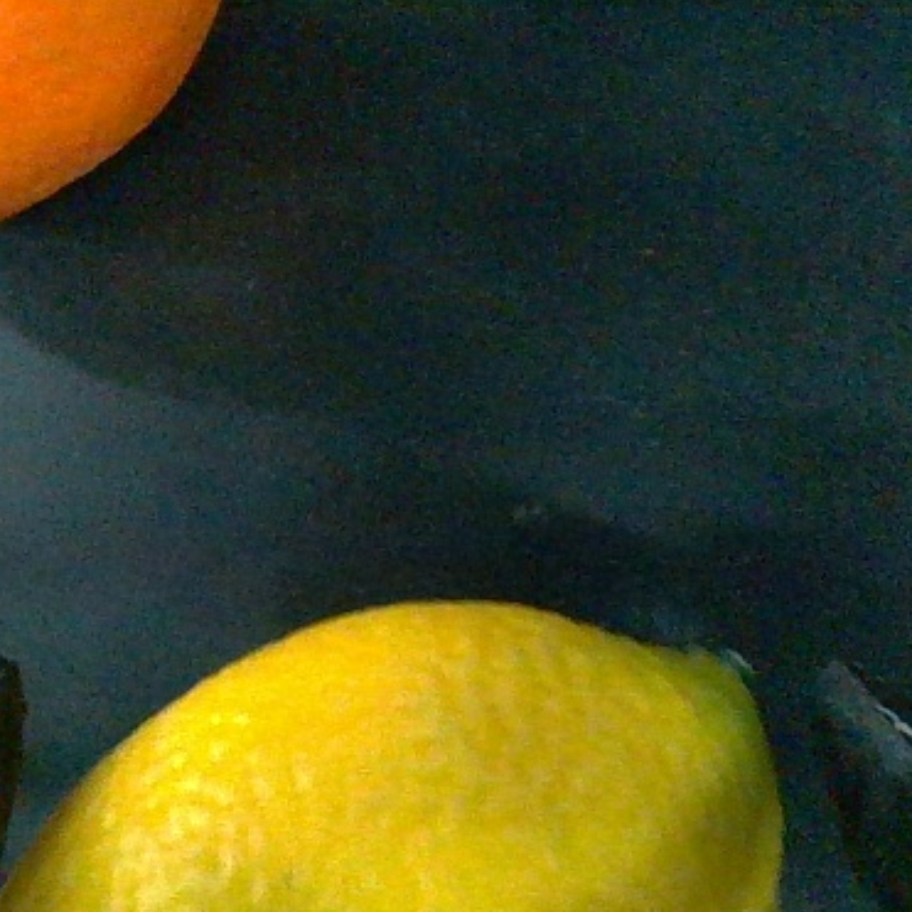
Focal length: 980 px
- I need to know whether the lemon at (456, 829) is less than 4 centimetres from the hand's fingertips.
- Yes
